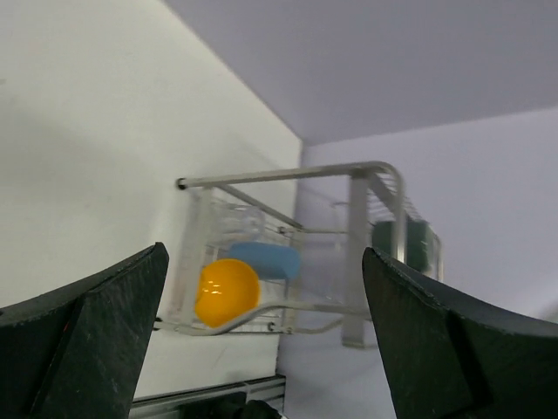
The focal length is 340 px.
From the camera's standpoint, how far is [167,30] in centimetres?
64.8

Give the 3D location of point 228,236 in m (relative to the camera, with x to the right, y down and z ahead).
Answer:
(-0.090, 0.045, 0.633)

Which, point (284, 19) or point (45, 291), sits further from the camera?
point (284, 19)

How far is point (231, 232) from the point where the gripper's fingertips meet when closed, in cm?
48.5

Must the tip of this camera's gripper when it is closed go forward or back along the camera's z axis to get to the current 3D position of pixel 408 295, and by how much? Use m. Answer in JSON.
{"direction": "back", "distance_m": 0.051}

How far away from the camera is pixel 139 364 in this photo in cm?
12.2

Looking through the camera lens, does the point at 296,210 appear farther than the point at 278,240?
Yes

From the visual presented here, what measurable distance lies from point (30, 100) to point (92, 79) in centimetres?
10.2

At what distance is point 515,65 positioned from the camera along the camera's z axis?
699mm

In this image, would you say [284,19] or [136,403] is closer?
[136,403]

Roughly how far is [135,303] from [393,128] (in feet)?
3.21

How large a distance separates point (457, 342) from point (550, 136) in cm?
96.3

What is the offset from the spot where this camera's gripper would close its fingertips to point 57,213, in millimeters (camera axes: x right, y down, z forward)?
(-298, -15, 317)

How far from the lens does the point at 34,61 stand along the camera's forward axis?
0.45 metres

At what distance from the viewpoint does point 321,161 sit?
109.1 cm

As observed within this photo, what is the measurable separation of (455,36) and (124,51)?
0.61 meters

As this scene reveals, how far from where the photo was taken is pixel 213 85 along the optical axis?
0.75 m

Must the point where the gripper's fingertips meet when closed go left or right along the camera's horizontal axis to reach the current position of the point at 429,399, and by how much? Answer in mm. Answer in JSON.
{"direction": "right", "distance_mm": 44}

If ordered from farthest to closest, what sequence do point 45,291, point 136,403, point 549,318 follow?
point 549,318, point 136,403, point 45,291

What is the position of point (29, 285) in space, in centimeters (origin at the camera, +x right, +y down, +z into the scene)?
(-32.1, 9.4, 43.5)

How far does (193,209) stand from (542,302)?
0.77 meters

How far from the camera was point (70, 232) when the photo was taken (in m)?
0.48

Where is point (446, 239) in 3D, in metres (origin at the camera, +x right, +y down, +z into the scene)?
(0.424, 0.070, 0.851)

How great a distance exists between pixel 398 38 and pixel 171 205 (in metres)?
0.55

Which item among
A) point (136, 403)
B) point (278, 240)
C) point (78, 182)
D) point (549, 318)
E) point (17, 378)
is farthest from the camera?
point (278, 240)

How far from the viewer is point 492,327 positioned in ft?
0.21

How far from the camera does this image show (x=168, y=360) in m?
0.62
